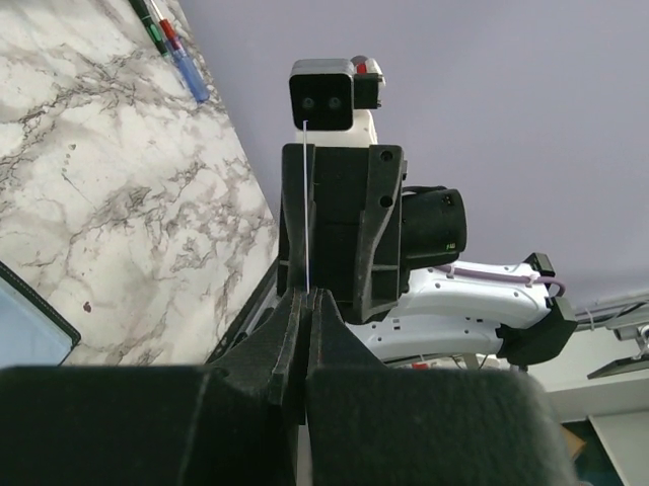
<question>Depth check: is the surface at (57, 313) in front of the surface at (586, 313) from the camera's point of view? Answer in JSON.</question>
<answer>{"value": true}</answer>
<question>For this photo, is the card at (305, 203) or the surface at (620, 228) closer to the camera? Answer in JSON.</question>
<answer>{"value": "card at (305, 203)"}</answer>
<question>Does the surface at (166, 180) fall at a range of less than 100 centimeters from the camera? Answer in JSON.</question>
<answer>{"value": true}</answer>
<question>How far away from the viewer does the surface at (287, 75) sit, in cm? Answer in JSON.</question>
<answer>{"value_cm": 69.0}</answer>
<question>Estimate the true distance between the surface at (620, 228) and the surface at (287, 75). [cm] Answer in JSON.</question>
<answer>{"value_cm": 65.5}</answer>
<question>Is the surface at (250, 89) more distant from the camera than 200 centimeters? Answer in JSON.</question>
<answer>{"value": false}</answer>
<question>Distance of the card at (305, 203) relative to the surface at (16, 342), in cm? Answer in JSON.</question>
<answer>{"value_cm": 22.9}</answer>
